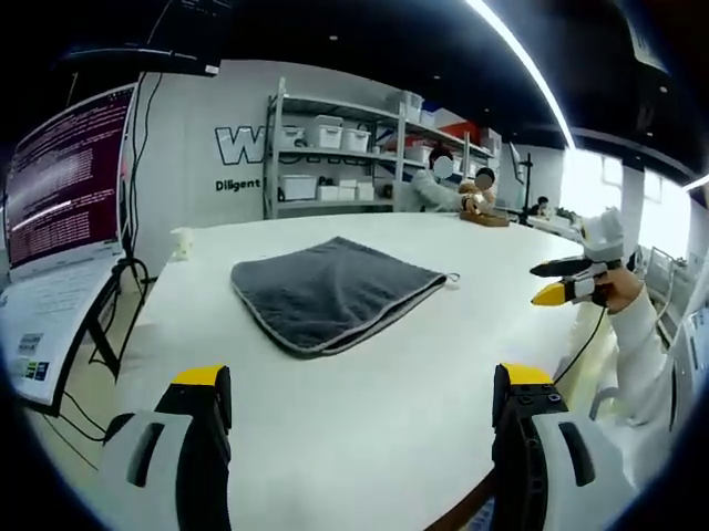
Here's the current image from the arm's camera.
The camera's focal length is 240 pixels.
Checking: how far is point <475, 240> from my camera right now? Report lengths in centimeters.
Roughly 92.0 cm.

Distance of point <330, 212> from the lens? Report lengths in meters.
Point <330, 212> sits about 2.990 m away.

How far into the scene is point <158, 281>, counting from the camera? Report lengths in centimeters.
Somewhere near 39.8 cm.

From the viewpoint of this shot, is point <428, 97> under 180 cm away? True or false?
false

